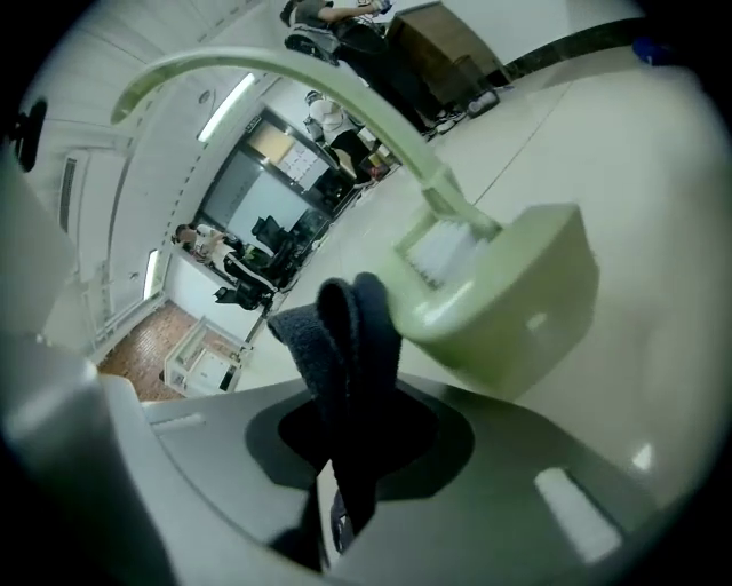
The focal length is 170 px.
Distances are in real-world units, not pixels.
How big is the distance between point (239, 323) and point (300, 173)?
11.841ft

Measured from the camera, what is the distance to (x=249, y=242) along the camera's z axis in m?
3.19

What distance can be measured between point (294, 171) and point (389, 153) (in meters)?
1.77

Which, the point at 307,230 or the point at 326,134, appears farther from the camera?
the point at 307,230

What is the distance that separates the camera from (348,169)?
2795mm

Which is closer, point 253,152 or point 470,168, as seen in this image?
point 470,168

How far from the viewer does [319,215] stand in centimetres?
326.2

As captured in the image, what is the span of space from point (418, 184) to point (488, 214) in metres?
0.43

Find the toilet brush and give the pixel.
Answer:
(503, 285)

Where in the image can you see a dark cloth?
[349,343]

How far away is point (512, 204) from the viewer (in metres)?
0.17

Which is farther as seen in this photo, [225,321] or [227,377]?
[225,321]

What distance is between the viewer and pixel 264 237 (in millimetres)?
2680

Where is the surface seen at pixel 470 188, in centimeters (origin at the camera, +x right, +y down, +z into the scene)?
(19.4, -18.5, 26.9)

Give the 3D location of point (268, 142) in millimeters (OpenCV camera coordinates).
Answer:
(-1853, -2723, 2414)

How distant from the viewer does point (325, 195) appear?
3.09m

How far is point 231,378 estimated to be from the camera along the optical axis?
2731 millimetres

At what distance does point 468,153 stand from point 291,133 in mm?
3632

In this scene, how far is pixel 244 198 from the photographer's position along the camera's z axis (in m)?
2.81
